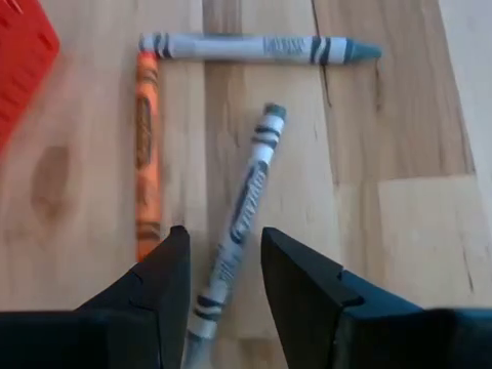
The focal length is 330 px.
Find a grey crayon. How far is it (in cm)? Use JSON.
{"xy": [319, 50], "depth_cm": 12.1}
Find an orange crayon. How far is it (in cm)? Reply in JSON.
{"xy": [148, 122], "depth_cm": 12.7}
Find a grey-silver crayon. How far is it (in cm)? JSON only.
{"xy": [211, 298], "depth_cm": 10.7}
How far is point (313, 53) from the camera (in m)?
0.122
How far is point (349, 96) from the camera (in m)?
0.120
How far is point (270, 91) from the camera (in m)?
0.127
